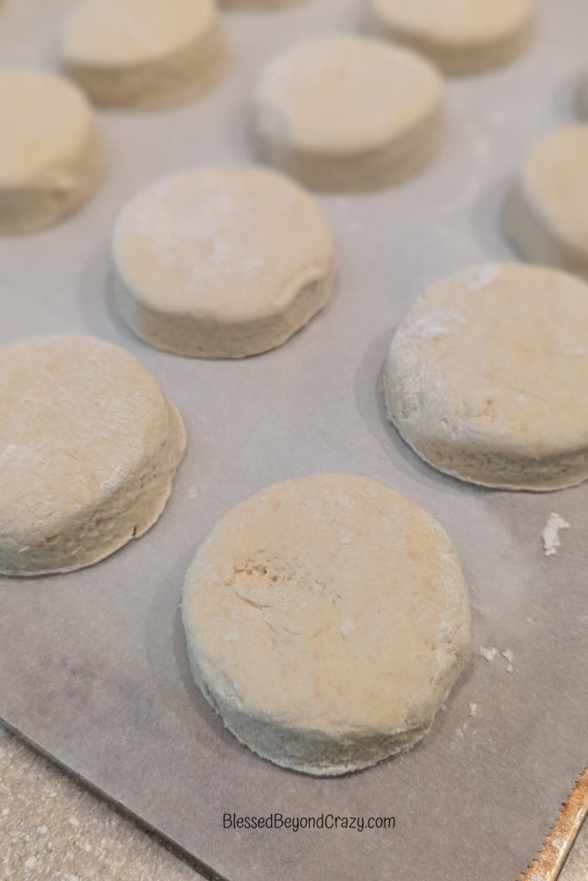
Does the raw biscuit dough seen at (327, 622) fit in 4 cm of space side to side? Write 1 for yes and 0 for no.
0

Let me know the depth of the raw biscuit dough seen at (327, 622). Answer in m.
Approximately 0.238 m.

